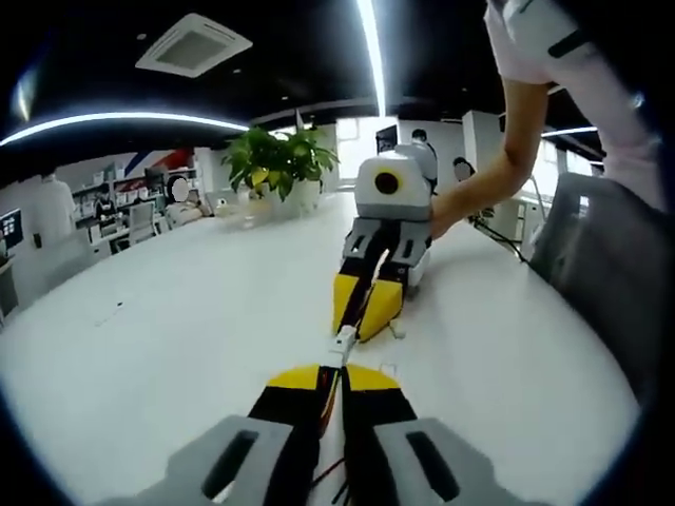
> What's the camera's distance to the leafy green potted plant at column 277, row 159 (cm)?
59 cm or so.
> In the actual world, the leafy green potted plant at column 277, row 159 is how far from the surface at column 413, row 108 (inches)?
Around 217 in.
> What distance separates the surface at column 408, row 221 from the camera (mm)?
It's about 221 mm away.
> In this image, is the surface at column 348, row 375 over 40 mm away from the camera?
yes
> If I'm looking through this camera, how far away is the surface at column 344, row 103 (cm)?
That's 429 cm.
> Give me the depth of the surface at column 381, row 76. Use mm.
Approximately 2757 mm.
